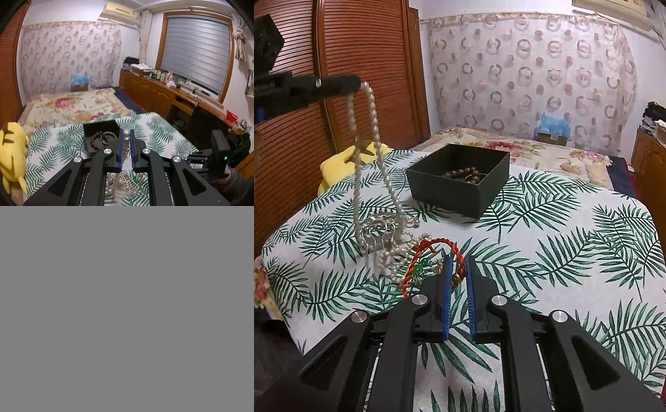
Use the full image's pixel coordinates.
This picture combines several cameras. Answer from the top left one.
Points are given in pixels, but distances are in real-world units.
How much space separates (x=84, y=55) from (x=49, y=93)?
3.584 ft

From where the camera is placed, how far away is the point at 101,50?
1.800 meters

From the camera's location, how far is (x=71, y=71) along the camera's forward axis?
5.530ft

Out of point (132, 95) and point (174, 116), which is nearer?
point (174, 116)

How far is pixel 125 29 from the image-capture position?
1.794m

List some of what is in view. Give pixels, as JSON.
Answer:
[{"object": "brown bead bracelet", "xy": [99, 141]}]

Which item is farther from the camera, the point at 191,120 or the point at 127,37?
the point at 127,37

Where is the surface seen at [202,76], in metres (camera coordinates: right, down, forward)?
(1.275, -0.528, 1.216)

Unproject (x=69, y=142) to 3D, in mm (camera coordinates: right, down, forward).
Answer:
(-210, 129, 299)

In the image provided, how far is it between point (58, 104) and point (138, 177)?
1.166 metres

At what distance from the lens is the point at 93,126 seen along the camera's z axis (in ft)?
1.125

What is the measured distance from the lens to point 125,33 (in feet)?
6.061

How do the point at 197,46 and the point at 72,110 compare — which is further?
the point at 197,46

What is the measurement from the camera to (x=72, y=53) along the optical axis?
1.506 meters

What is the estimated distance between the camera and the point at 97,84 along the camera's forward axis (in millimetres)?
2143

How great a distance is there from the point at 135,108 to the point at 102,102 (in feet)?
1.331

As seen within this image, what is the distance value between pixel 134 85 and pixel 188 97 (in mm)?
1117

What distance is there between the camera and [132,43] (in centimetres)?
206.7
